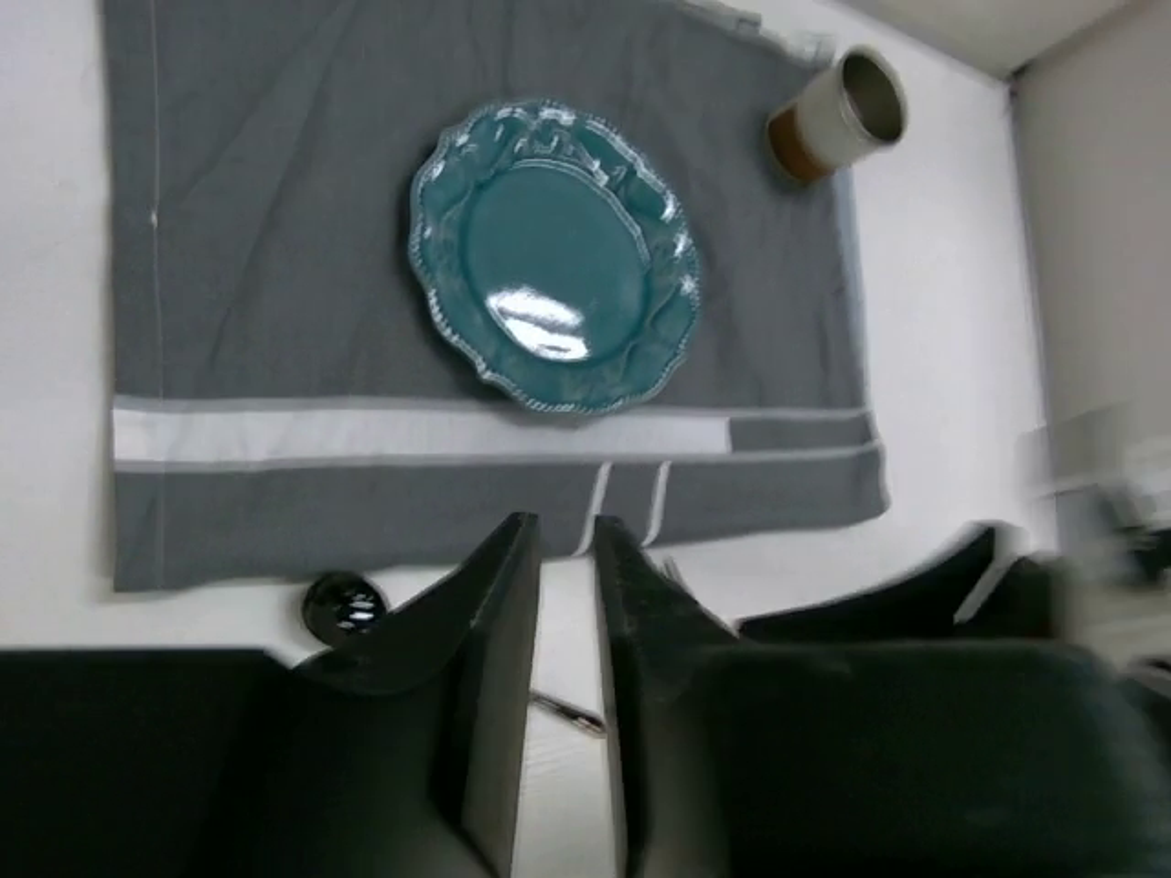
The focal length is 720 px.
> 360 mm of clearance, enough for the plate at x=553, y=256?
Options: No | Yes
Yes
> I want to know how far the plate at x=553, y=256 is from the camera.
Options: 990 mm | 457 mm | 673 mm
457 mm
